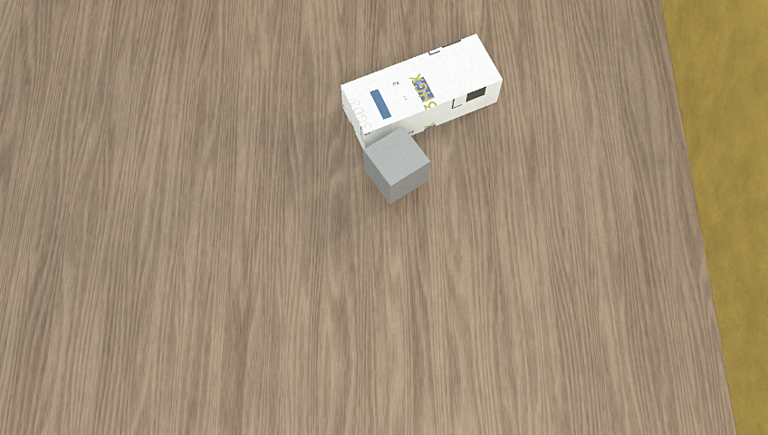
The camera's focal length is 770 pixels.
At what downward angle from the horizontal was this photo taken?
68 deg.
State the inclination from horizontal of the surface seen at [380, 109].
0 deg.
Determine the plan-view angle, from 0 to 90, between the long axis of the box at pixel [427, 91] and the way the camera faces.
66 deg.
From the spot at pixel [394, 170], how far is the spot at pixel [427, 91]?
9.3cm.
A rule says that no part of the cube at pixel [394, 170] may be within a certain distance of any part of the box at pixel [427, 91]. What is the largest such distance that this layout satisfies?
0.7cm.
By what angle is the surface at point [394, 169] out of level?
0 deg.
